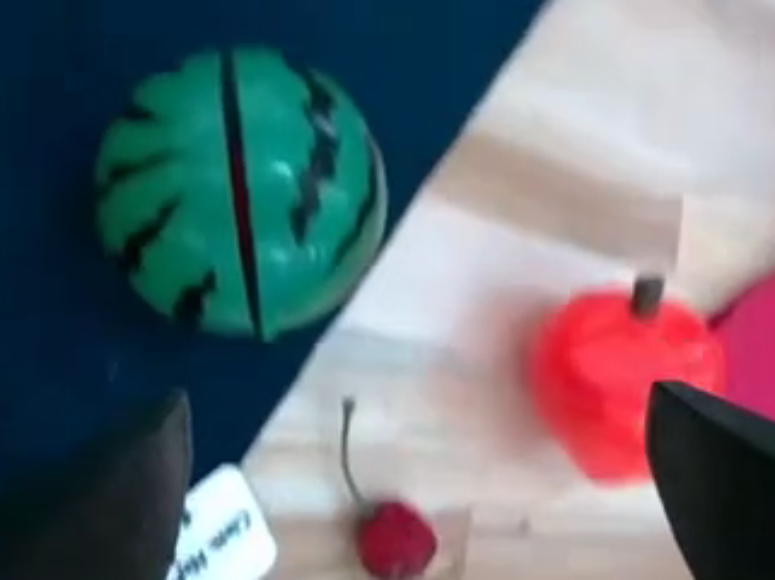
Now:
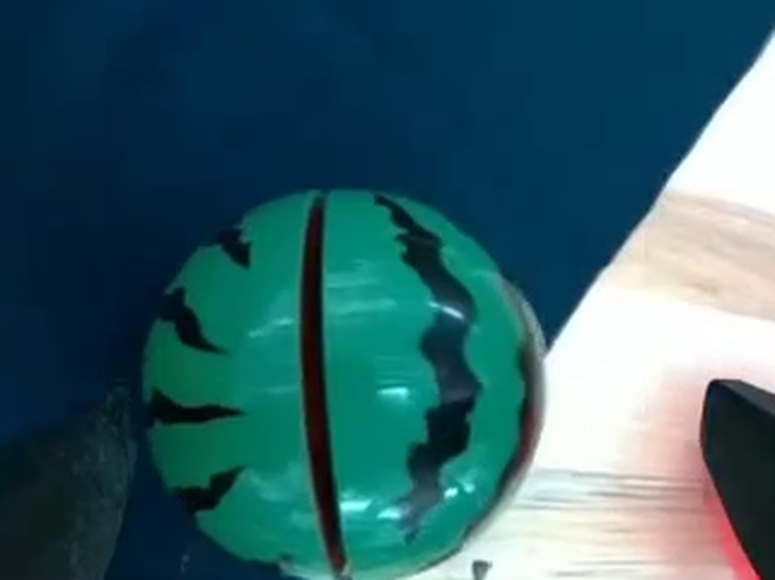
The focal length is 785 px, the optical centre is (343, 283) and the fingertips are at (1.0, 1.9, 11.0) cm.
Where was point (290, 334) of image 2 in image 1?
[216, 118]
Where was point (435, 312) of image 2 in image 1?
[315, 128]
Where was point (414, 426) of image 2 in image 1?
[294, 193]
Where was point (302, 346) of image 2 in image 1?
[226, 124]
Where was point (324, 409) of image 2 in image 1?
[243, 163]
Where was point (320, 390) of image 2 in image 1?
[239, 151]
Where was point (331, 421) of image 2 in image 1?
[247, 170]
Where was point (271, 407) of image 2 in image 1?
[202, 160]
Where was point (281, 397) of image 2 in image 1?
[209, 154]
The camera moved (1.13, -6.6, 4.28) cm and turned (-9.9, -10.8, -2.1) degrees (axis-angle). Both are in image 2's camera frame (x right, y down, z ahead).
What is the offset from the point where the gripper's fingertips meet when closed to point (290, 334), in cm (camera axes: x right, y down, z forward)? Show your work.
Same point in image 1: (216, 118)
Lens distortion: small
Without the rotation = (216, 118) rotated by (9.9, 10.8, 2.1) degrees = (372, -30)
Parallax in y = -30 − 334 = -364 px
Pixels from centre = -30 − 283 = -313 px
Depth = (focal length × move down − pixels from centre × move ahead) / parallax = (785 × (-6.6) − (-313) × 4.28) / (-364) = (-5181 − (-1339.64)) / (-364) = -3841.36 / (-364) = 10.6 cm
Right of the camera = (x − centre x) × depth / focal length = (290 − 343) × 10.6 / 785 = -0.7 cm
Down from the camera = (y − centre y) × depth / focal length = (334 − 283) × 10.6 / 785 = 0.7 cm
From the fingertips = (right, down, depth) − fingertips = (-0.7, 0.7, 10.6) − (1.0, 1.9, 11.0) = (-1.7, -1.2, -0.4) cm
Between the fingers? maybe
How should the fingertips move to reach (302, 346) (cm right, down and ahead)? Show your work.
Same point in image 1: (226, 124)
Lens distortion: small
Without the rotation = (226, 124) rotated by (9.9, 10.8, 2.1) degrees = (382, -24)
Parallax in y = -24 − 346 = -370 px
Pixels from centre = -24 − 283 = -307 px
Depth = (focal length × move down − pixels from centre × move ahead) / parallax = (785 × (-6.6) − (-307) × 4.28) / (-370) = (-5181 − (-1313.96)) / (-370) = -3867.04 / (-370) = 10.5 cm
Right of the camera = (x − centre x) × depth / focal length = (302 − 343) × 10.5 / 785 = -0.5 cm
Down from the camera = (y − centre y) × depth / focal length = (346 − 283) × 10.5 / 785 = 0.8 cm
From the fingertips = (right, down, depth) − fingertips = (-0.5, 0.8, 10.5) − (1.0, 1.9, 11.0) = (-1.5, -1.1, -0.5) cm
Between the fingers? maybe
